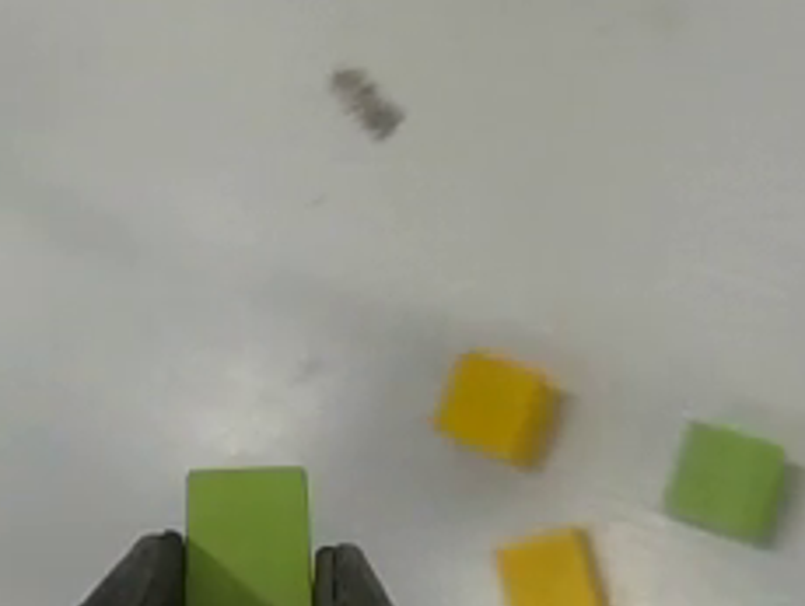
In a camera coordinate system whose z axis points into the scene, would the yellow cube at x=502, y=408 sit at a lower z than the light green block at x=246, y=513?
no
Rotate the picture 90 degrees clockwise: which edge, bottom or top, is the green cube at x=729, y=488 now closer to?
bottom
Would the camera flash's light be weaker by the time it reached the light green block at x=246, y=513 than at the yellow cube at x=502, y=408?
no
To make space for a caption beside the yellow cube at x=502, y=408, away from the light green block at x=246, y=513, should the image be padded on the left or right edge?
right
Swinging the camera right or left would put the light green block at x=246, y=513 closer to the centre of view. Which is it?
left
In a left-right flipped copy of this picture, which side would the green cube at x=729, y=488 be on relative to the yellow cube at x=502, y=408, right or left?
left
